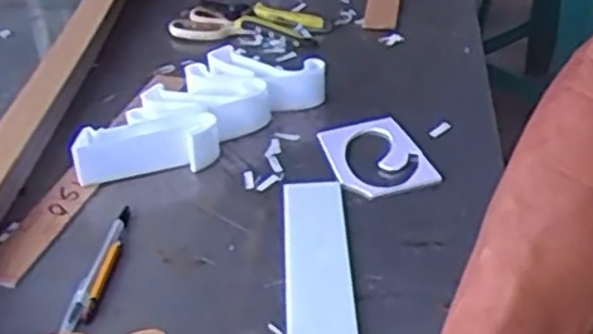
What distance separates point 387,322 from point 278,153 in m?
0.231

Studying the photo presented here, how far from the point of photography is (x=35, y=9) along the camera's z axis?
102.8 cm

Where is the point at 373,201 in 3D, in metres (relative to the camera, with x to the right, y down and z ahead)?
(0.067, 0.030, 0.696)

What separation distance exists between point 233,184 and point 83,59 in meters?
0.269

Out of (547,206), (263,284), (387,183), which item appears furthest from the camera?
(387,183)

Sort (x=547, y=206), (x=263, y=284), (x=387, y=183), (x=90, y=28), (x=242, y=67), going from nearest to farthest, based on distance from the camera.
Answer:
(x=547, y=206)
(x=263, y=284)
(x=387, y=183)
(x=242, y=67)
(x=90, y=28)

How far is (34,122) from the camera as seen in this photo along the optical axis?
2.541ft

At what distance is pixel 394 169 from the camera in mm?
730

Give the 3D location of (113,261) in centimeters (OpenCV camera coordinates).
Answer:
(-14.6, 7.6, 63.8)

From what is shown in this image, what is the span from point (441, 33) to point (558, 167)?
0.650 metres

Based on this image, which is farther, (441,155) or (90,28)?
(90,28)

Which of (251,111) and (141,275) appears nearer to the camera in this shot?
(141,275)

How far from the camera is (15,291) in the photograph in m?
0.624

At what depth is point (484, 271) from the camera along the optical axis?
33.6 cm

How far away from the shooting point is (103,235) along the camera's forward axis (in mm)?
674

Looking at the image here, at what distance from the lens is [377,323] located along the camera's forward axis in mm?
577

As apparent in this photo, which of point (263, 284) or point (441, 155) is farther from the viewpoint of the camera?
point (441, 155)

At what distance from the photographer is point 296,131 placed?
0.787m

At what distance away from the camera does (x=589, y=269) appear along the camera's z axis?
327 millimetres

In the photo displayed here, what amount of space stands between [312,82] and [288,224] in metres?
0.198

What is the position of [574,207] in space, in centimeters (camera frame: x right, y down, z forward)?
(11.5, 1.7, 33.3)

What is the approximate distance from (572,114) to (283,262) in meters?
0.334

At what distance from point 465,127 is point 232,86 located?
9.09 inches
